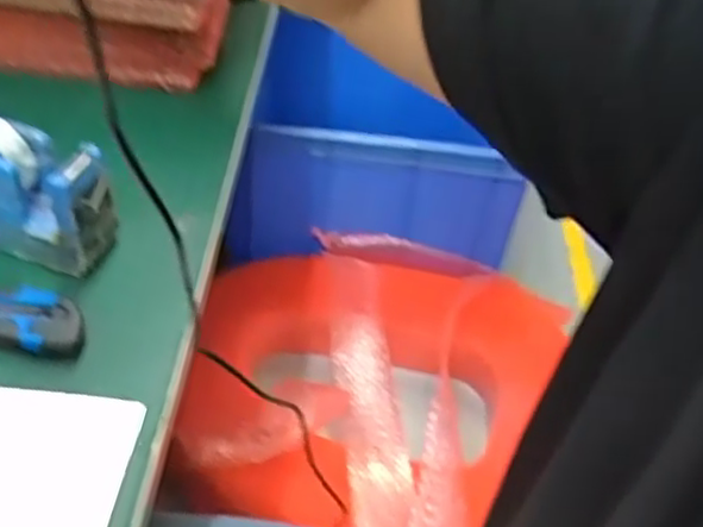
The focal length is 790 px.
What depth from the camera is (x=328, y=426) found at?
1201 millimetres

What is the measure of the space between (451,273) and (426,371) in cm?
18.9

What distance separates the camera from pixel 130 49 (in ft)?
2.20

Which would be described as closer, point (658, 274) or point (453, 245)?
point (658, 274)

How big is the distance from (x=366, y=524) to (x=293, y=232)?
545 millimetres

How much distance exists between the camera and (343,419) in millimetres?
1213

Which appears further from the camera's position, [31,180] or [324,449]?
[324,449]

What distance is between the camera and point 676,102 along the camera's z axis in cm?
23.8

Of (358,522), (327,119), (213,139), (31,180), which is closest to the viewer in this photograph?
(31,180)

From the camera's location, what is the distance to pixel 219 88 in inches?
28.34

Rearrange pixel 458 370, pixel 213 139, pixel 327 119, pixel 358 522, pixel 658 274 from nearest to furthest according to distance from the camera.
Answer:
pixel 658 274, pixel 213 139, pixel 358 522, pixel 327 119, pixel 458 370

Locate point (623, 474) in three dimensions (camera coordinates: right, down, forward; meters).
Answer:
(0.080, 0.062, 0.238)

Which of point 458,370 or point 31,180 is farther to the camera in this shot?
point 458,370

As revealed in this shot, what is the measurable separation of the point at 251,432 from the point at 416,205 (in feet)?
1.59

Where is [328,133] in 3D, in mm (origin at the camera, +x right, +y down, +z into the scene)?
(-37, -209, 1277)

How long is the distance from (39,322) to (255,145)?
85.5 centimetres

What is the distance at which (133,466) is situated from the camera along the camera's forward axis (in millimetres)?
430

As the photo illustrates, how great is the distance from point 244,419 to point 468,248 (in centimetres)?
51.6

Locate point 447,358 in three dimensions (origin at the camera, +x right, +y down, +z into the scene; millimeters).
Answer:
(164, 163, 1370)

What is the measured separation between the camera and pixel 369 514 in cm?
111.2

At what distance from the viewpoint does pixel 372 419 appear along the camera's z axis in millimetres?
1217

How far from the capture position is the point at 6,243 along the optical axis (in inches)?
20.89

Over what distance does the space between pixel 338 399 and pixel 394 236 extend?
349mm
